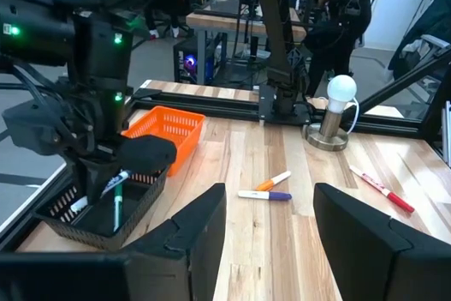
To find the round white bulb in the image after spotting the green marker at (117,212), should I look left or right?
right
Quick one: tapping the green marker at (117,212) to move it farther from the red marker at (393,197). right or left side, as seen in the image?
right
Turning the image 90 degrees clockwise, in which half would the round white bulb land, bottom or top?
bottom
Where, right or left, would the red marker at (393,197) be in a left-right mirrored copy of the picture?
left
